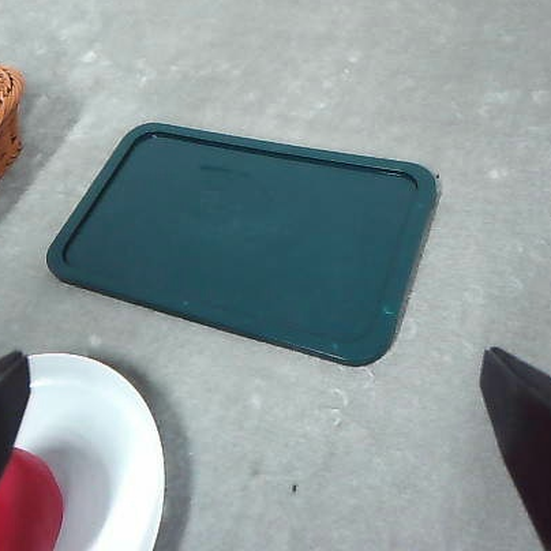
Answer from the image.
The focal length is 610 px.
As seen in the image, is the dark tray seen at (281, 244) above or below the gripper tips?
above
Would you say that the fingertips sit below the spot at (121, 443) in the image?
no
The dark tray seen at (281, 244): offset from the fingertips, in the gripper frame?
1.8cm to the right; 10.0cm down; 29.4cm forward
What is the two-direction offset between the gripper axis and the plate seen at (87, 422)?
10.4cm to the left; 18.2cm down
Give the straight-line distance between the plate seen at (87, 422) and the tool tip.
29.5cm
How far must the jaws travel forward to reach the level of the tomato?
13.1cm
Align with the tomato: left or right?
left
